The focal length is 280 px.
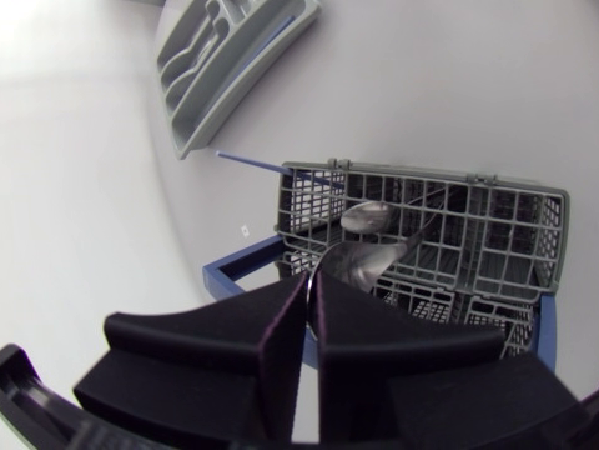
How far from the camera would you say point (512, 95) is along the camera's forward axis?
0.19 m

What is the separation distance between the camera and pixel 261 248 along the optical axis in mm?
228

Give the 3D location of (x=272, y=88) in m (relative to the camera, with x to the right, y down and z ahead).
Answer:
(-0.042, -0.198, 0.378)

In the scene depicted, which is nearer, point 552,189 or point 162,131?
point 552,189

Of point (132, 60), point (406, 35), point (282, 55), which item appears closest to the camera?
point (406, 35)

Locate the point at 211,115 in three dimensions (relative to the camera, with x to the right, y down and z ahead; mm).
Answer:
(-138, -165, 399)

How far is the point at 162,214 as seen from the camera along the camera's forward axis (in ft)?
2.20

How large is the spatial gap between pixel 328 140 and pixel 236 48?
0.735 ft

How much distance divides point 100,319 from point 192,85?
0.51 m

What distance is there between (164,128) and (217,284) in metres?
0.61

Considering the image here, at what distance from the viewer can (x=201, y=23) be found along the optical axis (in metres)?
0.46

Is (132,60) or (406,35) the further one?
(132,60)

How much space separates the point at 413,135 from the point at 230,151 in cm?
31.2

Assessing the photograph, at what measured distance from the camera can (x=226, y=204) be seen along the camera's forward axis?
503mm

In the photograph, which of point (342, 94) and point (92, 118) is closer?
point (342, 94)

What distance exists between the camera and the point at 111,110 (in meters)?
0.63

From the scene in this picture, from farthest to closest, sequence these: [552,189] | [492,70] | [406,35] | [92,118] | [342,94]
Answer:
[92,118], [342,94], [406,35], [492,70], [552,189]

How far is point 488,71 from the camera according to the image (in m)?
0.20

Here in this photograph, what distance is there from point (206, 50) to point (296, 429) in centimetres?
83.1

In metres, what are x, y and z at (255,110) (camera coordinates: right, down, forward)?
(-0.071, -0.175, 0.410)

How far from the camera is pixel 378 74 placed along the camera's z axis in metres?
0.28

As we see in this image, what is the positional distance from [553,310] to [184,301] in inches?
27.05

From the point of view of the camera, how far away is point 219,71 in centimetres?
41.1
